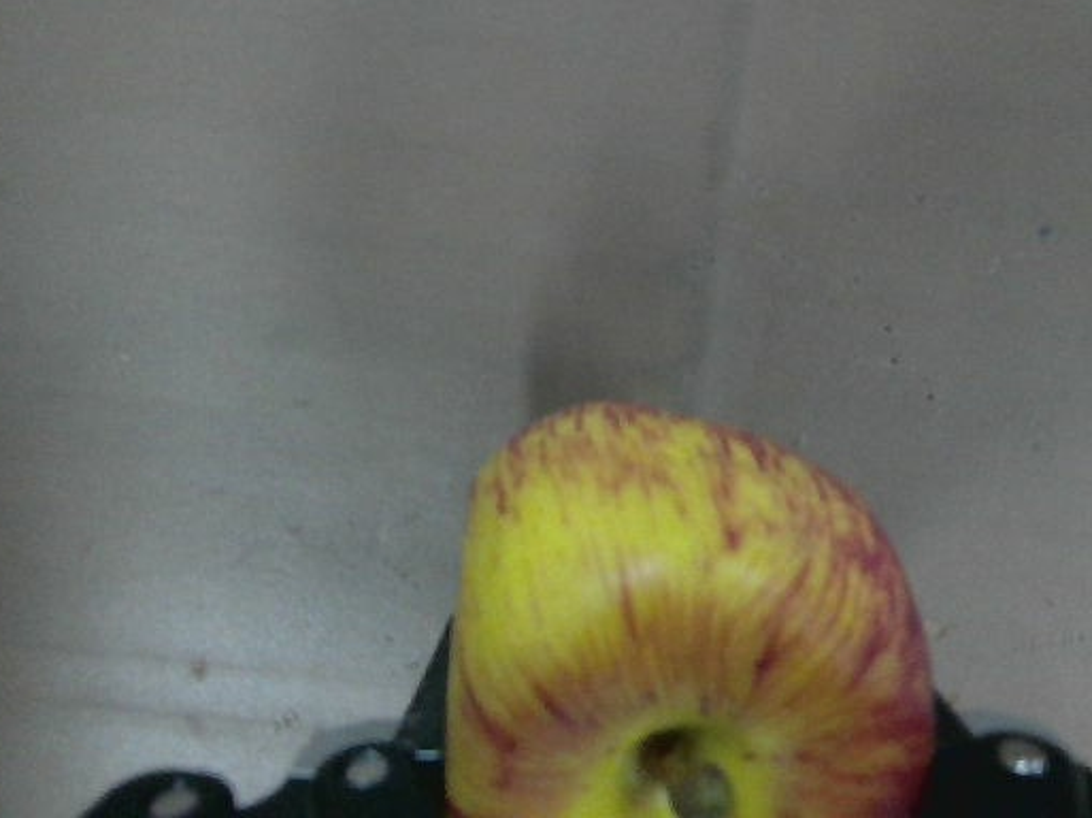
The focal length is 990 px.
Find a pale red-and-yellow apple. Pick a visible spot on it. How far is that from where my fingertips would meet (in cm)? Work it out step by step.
Where the fingertips would meet: at (659, 666), depth ≈ 16.0 cm
Pale red-and-yellow apple: at (688, 631), depth ≈ 10.7 cm
Ahead = object depth - fingertip depth = 10.7 - 16.0 = -5.3 cm
Right of the fingertips ≈ -0.1 cm
Down from the fingertips ≈ -2.3 cm
Straight-line distance = √(ahead² + right² + down²) = √((-5.3)² + (-0.1)² + (-2.3)²) = 5.8 cm
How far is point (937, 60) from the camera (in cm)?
18.1
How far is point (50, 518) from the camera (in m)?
0.183
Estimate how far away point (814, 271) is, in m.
0.182
